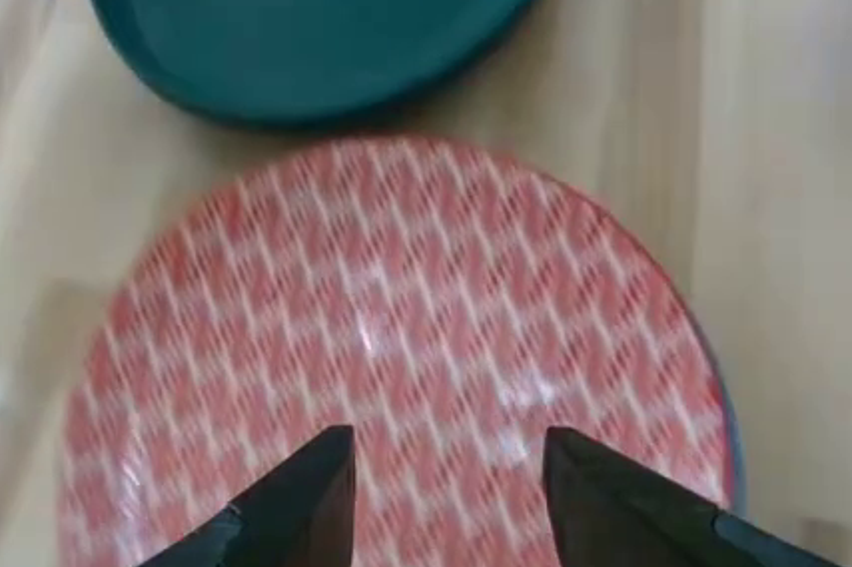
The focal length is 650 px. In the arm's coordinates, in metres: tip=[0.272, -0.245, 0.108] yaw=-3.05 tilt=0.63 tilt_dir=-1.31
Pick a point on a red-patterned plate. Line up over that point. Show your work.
Red-patterned plate: pixel (394, 290)
Where the gripper would land: (465, 484)
Offset right in the image ≈ -0.022 m
Offset up in the image ≈ 0.065 m
Image right, in the arm's axes = (cos(yaw), sin(yaw)) = (cos(-3.05), sin(-3.05)) = (-0.996, -0.091)
Image up, in the arm's axes = (-sin(yaw), cos(yaw)) = (0.091, -0.996)
Move = offset right × image right + offset up × image up = -0.022 × (-0.996, -0.091) + 0.065 × (0.091, -0.996) = (0.028, -0.063) m
Target = tip + move = (0.272, -0.245) + (0.028, -0.063) = (0.300, -0.308) m
Length of the move = √(0.028² + (-0.063)²) = 0.069 m
Lined up to begin with (within 0.02 m)? 0.069 ≥ 0.02, so no
